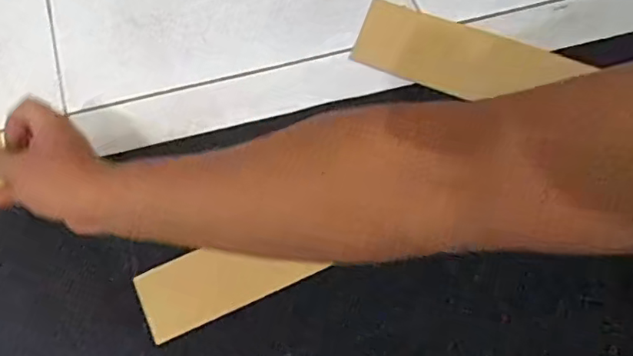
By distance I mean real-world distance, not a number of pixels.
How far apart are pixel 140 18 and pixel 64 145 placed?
9.62 inches

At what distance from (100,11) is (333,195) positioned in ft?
1.307

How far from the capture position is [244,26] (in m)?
0.618

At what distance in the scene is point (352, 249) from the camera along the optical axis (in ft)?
1.180

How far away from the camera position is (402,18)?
61.4 cm

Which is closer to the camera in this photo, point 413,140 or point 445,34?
point 413,140

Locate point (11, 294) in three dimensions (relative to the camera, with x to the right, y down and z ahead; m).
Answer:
(-0.259, 0.101, 0.452)

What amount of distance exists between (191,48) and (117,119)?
4.85 inches

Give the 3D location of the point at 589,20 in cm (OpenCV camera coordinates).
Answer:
(28.1, -17.0, 65.1)

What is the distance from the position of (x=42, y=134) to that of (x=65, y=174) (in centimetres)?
5.0

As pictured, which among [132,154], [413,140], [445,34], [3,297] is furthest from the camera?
[445,34]

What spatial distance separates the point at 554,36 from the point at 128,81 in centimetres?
45.3

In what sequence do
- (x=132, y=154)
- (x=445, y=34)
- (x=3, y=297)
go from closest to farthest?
(x=3, y=297)
(x=132, y=154)
(x=445, y=34)

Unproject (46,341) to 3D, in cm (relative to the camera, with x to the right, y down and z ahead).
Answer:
(-22.7, 13.8, 45.6)

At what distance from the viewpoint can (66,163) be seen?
0.387m

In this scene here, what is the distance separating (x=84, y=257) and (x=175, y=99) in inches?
6.98

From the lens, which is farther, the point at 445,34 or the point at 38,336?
the point at 445,34

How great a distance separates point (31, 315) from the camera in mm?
455

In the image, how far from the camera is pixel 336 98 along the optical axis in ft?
1.925

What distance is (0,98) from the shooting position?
530 millimetres

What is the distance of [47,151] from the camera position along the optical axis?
0.391m

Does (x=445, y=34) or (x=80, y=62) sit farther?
(x=445, y=34)

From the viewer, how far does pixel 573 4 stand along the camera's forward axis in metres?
0.654
